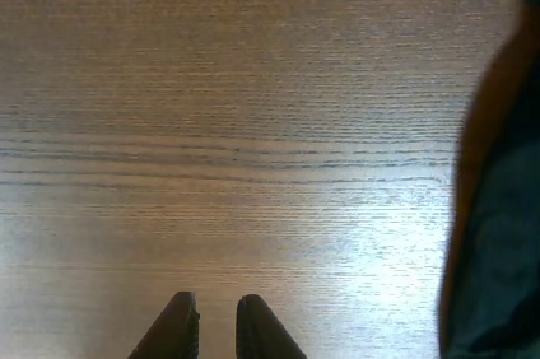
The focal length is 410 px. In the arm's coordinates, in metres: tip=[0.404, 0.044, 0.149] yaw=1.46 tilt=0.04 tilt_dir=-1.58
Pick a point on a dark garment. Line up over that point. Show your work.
Dark garment: pixel (534, 335)
Where the gripper would land: (227, 108)
Gap right in the image ≈ 0.193 m
Gap up in the image ≈ -0.133 m
Image right, in the arm's axes = (cos(yaw), sin(yaw)) = (cos(1.46), sin(1.46)) = (0.111, 0.994)
Image up, in the arm's axes = (-sin(yaw), cos(yaw)) = (-0.994, 0.111)
Move = gap right * image right + gap up * image up = 0.193 * (0.111, 0.994) + (-0.133) * (-0.994, 0.111) = (0.154, 0.177) m
New position = tip + move = (0.404, 0.044) + (0.154, 0.177) = (0.558, 0.221) m
Distance to move = sqrt(0.154^2 + 0.177^2) = 0.235 m
Lined up already (within 0.02 m)? 0.235 >= 0.02, so no
